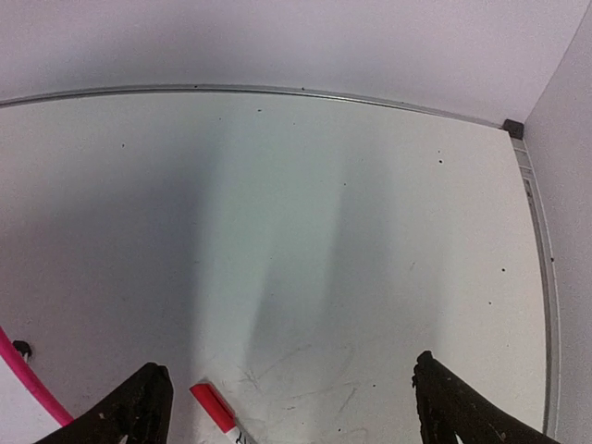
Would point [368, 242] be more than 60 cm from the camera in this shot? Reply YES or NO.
NO

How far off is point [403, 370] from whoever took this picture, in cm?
21.3

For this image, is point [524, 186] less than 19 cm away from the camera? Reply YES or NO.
NO

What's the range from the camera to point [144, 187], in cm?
31.0

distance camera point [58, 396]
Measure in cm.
20.3

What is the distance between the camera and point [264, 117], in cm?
35.0

